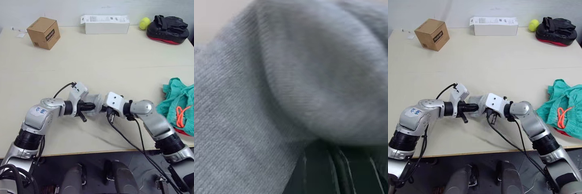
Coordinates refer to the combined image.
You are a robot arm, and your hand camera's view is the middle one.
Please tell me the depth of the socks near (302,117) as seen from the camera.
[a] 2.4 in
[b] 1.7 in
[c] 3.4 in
c
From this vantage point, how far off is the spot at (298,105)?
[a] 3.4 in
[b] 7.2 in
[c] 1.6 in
a
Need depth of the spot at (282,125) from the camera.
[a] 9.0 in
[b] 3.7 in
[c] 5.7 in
b
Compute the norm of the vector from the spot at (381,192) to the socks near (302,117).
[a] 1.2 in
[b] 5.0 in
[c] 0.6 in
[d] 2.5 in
a
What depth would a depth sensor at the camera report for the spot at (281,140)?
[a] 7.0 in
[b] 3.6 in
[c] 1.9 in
b
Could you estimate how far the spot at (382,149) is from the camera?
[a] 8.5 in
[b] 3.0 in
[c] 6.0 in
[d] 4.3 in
b
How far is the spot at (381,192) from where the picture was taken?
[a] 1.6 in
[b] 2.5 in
b
